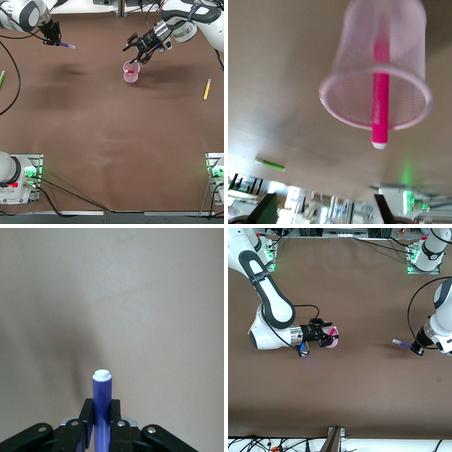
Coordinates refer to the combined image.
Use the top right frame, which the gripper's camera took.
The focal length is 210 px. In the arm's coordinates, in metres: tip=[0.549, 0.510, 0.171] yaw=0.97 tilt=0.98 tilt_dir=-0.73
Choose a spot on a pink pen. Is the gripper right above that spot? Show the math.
Pink pen: pixel (379, 90)
Where the gripper would land: (345, 108)
Offset right in the image ≈ 0.026 m
Offset up in the image ≈ 0.056 m
Image right, in the arm's axes = (cos(yaw), sin(yaw)) = (cos(0.97), sin(0.97)) = (0.565, 0.825)
Image up, in the arm's axes = (-sin(yaw), cos(yaw)) = (-0.825, 0.565)
Move = offset right × image right + offset up × image up = 0.026 × (0.565, 0.825) + 0.056 × (-0.825, 0.565) = (-0.032, 0.053) m
New position = tip + move = (0.549, 0.510) + (-0.032, 0.053) = (0.517, 0.563) m
Length of the move = √((-0.032)² + 0.053²) = 0.062 m
Lined up (within 0.02 m)? 0.062 ≥ 0.02, so no
